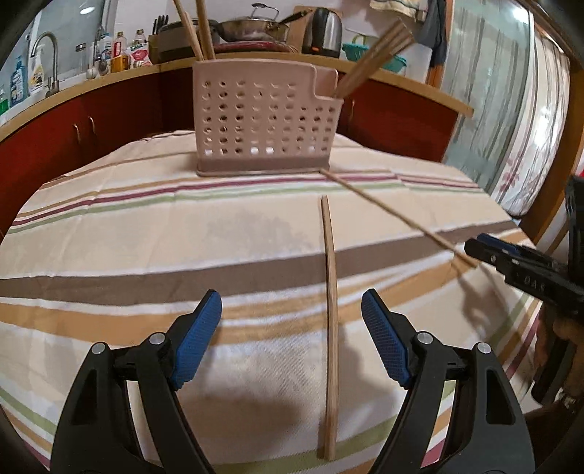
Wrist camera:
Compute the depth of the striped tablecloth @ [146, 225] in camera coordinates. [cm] Approx. 19.0 cm.
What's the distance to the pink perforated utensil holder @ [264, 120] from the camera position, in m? Approx. 0.234 m.
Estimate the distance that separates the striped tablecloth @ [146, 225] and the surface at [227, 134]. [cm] Approx. 13.6 cm.
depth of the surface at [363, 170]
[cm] Approx. 32.5 cm.
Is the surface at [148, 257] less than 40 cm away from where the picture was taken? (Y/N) Y.
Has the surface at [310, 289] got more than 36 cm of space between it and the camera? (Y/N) N.
